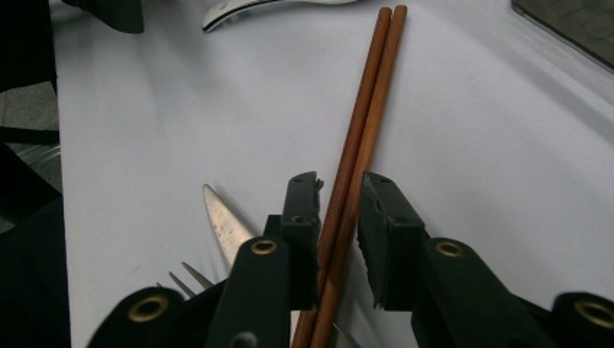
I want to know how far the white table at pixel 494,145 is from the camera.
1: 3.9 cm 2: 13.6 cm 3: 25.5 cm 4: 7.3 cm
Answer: 2
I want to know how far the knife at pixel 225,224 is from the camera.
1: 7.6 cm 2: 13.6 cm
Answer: 2
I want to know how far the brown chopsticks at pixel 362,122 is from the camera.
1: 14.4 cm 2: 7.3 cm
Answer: 1
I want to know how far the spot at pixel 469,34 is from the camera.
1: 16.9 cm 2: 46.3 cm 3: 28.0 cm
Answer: 1
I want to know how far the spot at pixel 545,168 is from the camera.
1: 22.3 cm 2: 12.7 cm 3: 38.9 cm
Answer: 2
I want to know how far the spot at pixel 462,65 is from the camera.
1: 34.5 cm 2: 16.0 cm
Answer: 2
